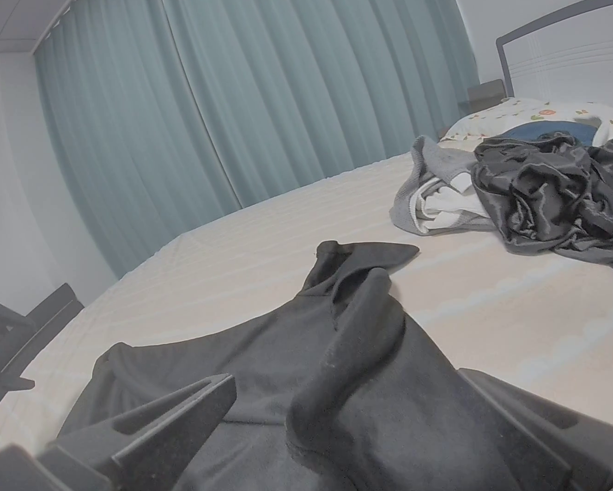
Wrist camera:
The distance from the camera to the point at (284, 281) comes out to 33.4cm.
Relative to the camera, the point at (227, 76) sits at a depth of 128.0cm.
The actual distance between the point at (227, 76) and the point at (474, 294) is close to 167.3cm.
